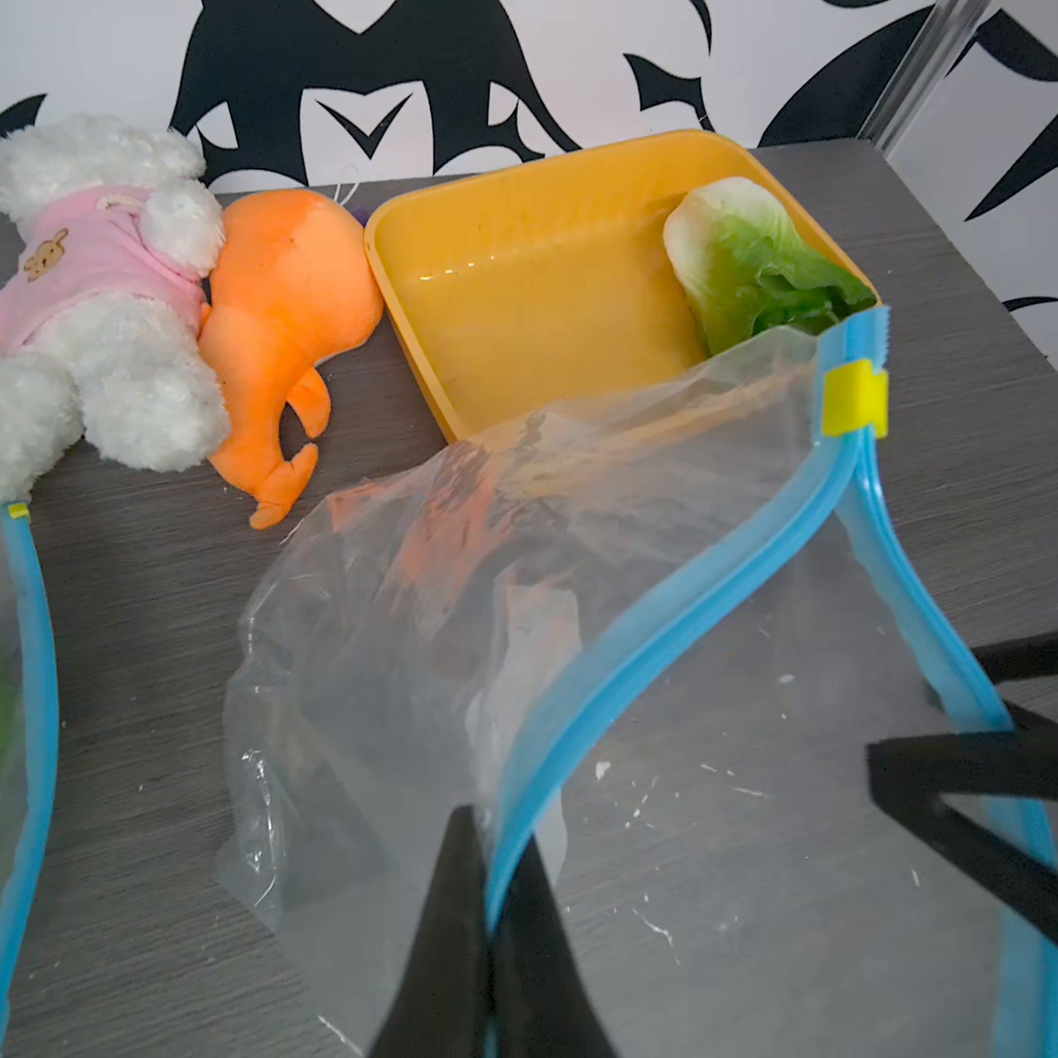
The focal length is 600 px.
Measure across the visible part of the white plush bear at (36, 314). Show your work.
True size ≈ 21.7 cm
Edges: (31, 126), (41, 473)
Apparent size = sqrt((41 - 31)^2 + (473 - 126)^2) = 347 px
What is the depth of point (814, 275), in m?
0.415
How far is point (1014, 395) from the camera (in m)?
0.517
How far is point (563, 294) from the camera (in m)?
0.510
